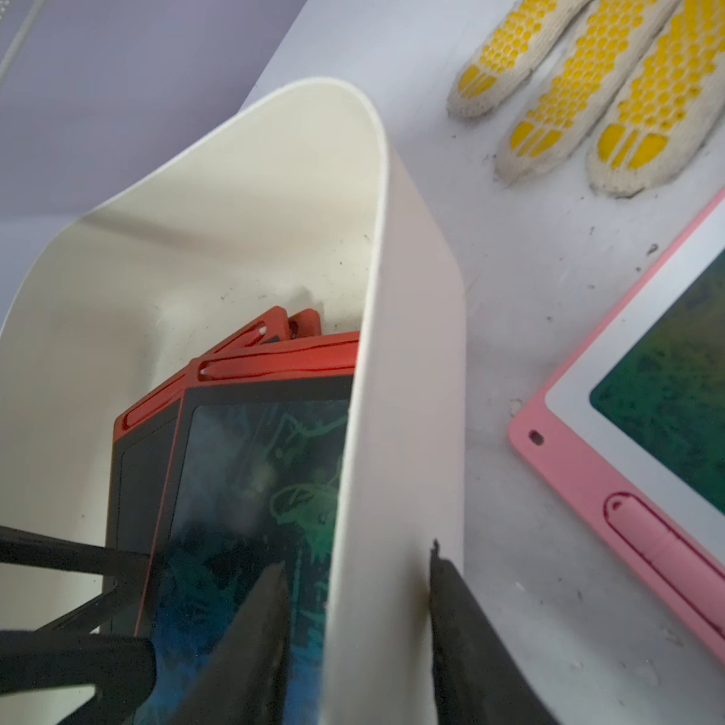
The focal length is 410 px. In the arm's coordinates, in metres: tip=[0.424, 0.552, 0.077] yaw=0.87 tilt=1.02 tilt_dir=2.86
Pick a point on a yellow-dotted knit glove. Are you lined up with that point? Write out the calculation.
Yellow-dotted knit glove: pixel (658, 81)
Spot straight below the gripper: (444, 577)
Gap right in the image ≈ 0.094 m
Gap up in the image ≈ 0.138 m
Image right, in the arm's axes = (cos(yaw), sin(yaw)) = (cos(0.87), sin(0.87)) = (0.645, 0.764)
Image up, in the arm's axes = (-sin(yaw), cos(yaw)) = (-0.764, 0.645)
Move = gap right * image right + gap up * image up = 0.094 * (0.645, 0.764) + 0.138 * (-0.764, 0.645) = (-0.045, 0.161) m
Goal = tip + move = (0.424, 0.552) + (-0.045, 0.161) = (0.379, 0.713) m
Distance to move = sqrt((-0.045)^2 + 0.161^2) = 0.167 m
Lined up (within 0.02 m)? 0.167 >= 0.02, so no
